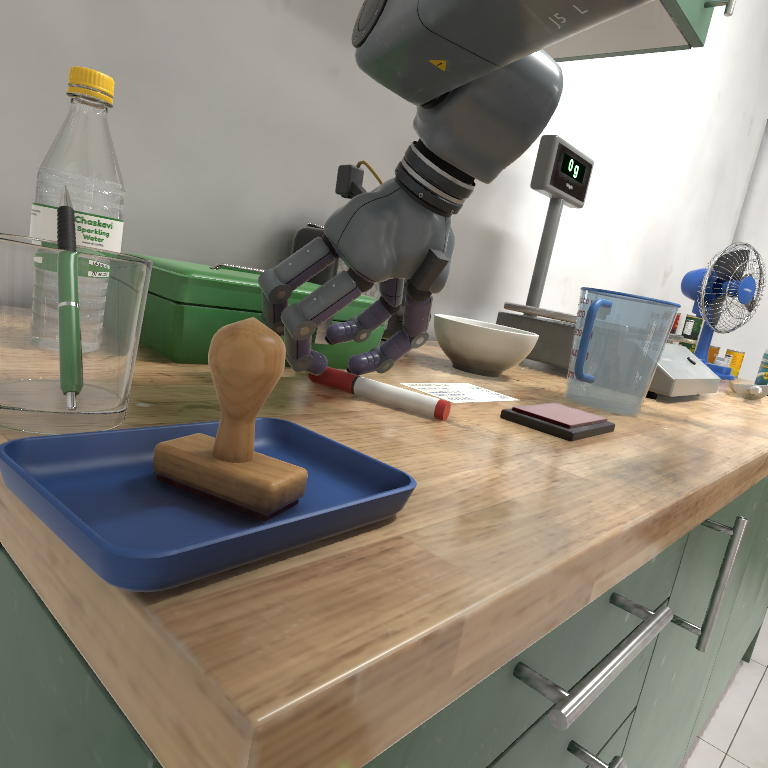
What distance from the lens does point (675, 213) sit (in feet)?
6.602

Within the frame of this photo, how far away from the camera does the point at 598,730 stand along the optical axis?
1.918 feet

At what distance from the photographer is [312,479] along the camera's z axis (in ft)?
0.971

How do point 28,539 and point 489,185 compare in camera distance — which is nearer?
point 28,539

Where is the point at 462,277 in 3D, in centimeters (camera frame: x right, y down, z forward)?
(16.1, -21.9, 121.1)

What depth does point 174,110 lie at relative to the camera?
0.701 meters

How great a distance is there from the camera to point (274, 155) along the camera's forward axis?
0.815 meters

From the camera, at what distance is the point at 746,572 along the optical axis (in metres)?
1.192

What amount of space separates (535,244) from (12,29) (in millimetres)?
1088

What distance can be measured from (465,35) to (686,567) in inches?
25.38

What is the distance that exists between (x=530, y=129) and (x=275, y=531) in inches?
13.10

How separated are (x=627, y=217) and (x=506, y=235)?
651 mm

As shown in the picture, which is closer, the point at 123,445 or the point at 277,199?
the point at 123,445

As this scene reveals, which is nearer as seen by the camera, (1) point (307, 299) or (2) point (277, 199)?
(1) point (307, 299)

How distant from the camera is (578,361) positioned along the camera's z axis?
665mm

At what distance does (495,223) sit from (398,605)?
3.763ft

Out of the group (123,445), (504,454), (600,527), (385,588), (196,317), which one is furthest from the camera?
(196,317)

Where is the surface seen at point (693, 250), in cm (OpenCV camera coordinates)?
(118.6, -51.1, 225.7)

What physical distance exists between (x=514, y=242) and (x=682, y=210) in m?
1.088

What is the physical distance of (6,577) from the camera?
25.7cm

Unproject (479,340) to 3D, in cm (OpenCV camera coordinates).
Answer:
(12.5, -5.7, 77.4)

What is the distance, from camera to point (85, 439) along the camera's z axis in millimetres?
256

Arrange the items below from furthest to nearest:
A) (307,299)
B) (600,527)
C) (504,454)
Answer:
1. (307,299)
2. (504,454)
3. (600,527)
